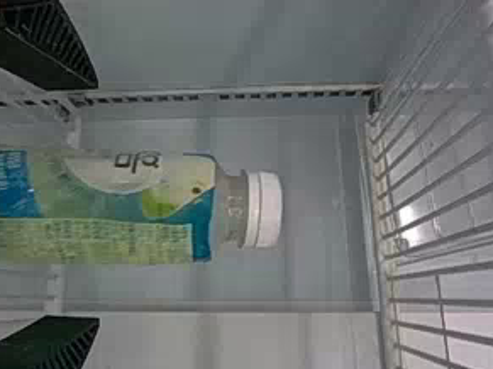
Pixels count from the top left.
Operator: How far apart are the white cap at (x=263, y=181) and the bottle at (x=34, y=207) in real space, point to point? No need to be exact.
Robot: 0.10 metres
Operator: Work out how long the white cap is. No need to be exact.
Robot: 0.04 metres
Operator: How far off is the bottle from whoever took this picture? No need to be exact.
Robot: 0.16 metres
